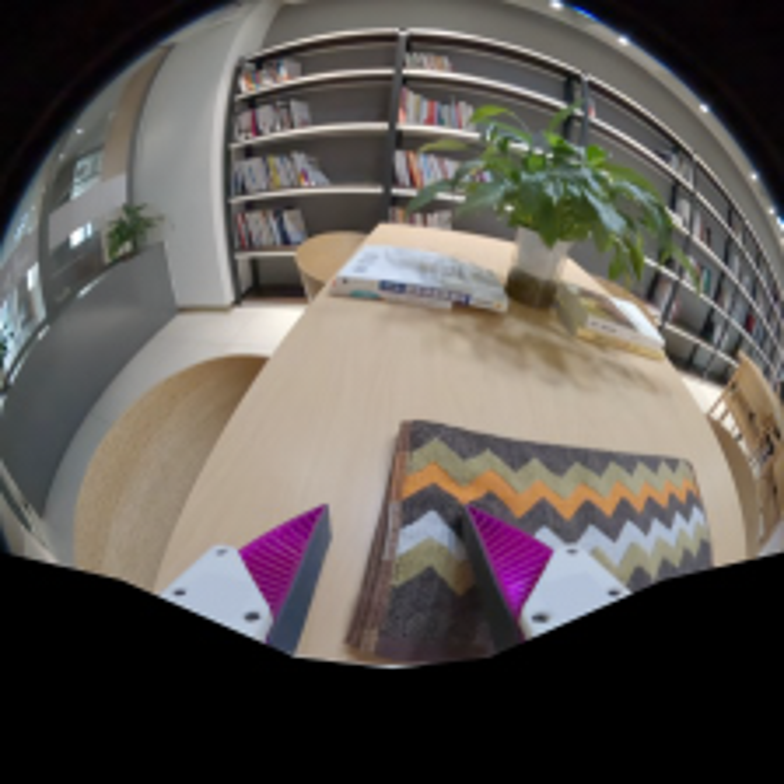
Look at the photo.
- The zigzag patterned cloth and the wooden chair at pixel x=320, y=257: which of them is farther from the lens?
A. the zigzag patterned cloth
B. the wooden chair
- B
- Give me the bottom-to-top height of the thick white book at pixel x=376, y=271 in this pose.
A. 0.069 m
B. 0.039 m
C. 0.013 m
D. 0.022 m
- B
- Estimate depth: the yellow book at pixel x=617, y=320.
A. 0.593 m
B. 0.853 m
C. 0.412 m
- C
